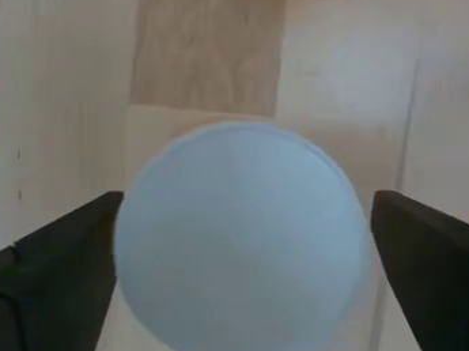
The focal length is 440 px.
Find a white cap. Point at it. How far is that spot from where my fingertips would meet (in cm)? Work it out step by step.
Where the fingertips would meet: at (250, 206), depth ≈ 10.9 cm
White cap: at (244, 230), depth ≈ 7.5 cm
Forward = object depth − fingertip depth = 7.5 − 10.9 = -3.4 cm
Right of the fingertips ≈ -0.4 cm
Down from the fingertips ≈ -0.2 cm
Straight-line distance = √(forward² + right² + down²) = √((-3.4)² + (-0.4)² + (-0.2)²) = 3.4 cm
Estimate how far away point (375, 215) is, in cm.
10.5
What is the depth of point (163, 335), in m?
0.078
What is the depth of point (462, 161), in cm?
14.1
